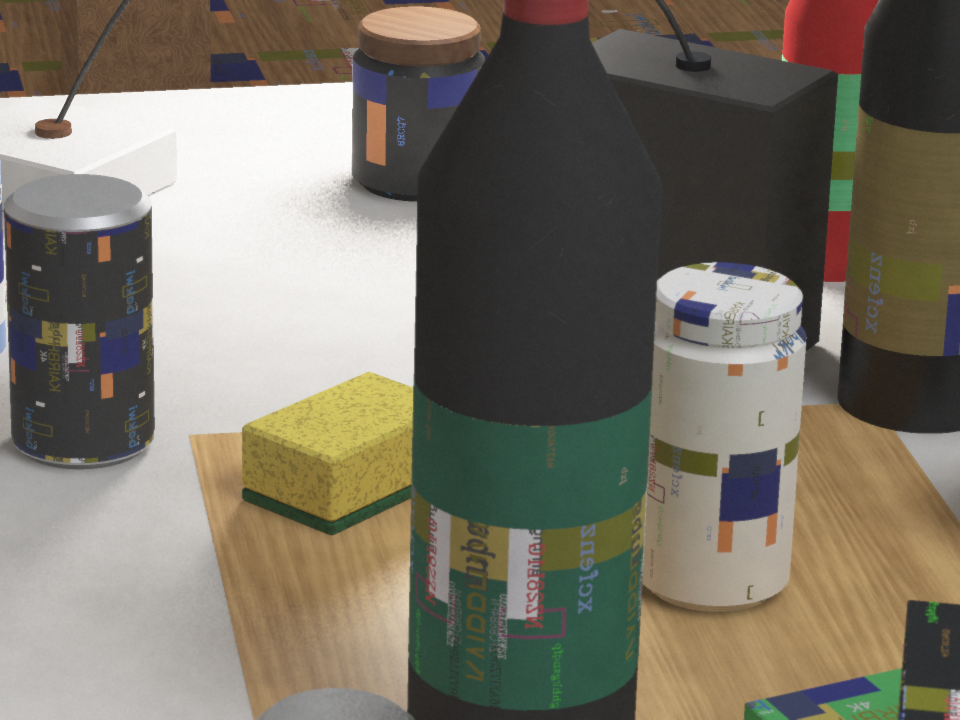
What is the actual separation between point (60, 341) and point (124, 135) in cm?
37.5

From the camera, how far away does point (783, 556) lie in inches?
54.34

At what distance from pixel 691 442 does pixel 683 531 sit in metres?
0.041

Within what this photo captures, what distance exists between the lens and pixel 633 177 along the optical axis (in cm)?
115.7

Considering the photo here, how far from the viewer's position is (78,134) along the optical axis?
1.822m

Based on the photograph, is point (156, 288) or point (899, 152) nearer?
point (899, 152)

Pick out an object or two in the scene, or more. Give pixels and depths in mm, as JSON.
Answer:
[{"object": "sponge", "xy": [332, 454], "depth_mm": 1427}, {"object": "can", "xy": [80, 320], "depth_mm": 1463}]

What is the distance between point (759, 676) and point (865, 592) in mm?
93

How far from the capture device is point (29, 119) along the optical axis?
6.050 ft

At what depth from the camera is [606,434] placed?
118.1 cm

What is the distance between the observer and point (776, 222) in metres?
1.574

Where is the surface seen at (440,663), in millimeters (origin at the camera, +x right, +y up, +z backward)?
(-15, -113, -1222)

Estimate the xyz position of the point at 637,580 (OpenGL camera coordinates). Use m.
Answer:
(0.059, -0.082, -1.225)

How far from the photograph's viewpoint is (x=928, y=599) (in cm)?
139.6

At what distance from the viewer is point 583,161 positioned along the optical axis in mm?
1145

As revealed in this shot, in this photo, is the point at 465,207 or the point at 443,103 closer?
the point at 465,207

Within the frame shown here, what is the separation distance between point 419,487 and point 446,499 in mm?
18

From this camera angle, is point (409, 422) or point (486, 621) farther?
point (409, 422)
